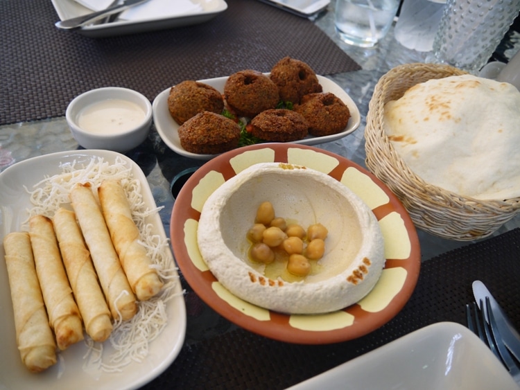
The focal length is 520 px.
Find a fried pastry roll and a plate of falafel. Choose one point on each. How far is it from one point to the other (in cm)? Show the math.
Fried pastry roll: pixel (28, 304), depth ≈ 32.9 cm
Plate of falafel: pixel (254, 111), depth ≈ 50.5 cm
Offset in the image plane ≈ 20.7 cm
Depth offset = 50.5 - 32.9 = 17.6 cm
Distance = √(offset in the image plane² + depth offset²) = √(20.7² + 17.6²) = 27.2 cm
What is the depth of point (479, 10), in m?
0.55
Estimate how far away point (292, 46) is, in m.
0.66
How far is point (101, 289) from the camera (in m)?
0.35
